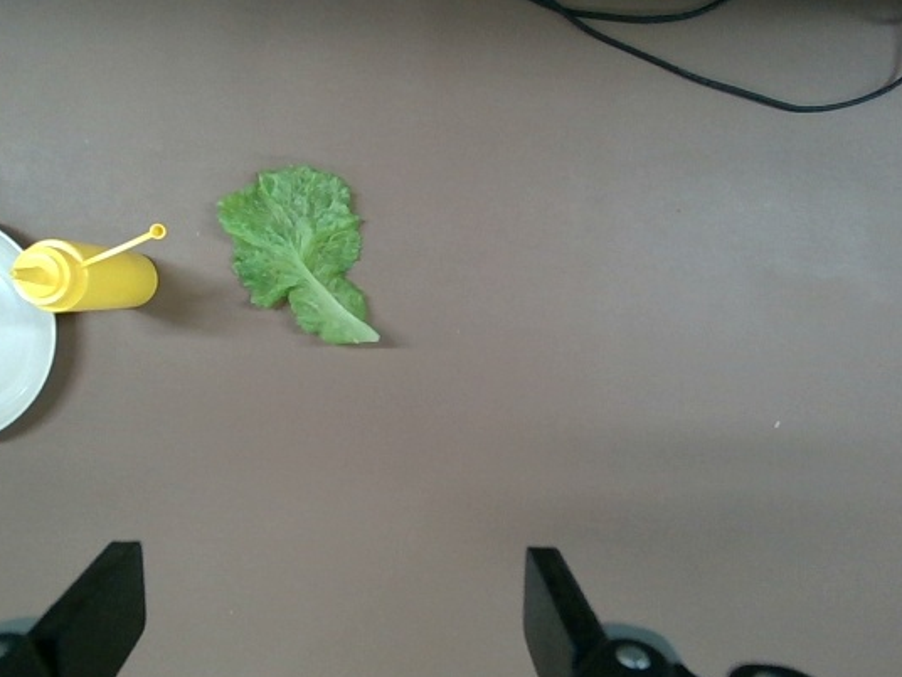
[INFO] width of the lettuce leaf in scene: 11 cm.
[INFO] the lettuce leaf range from camera: 54 cm.
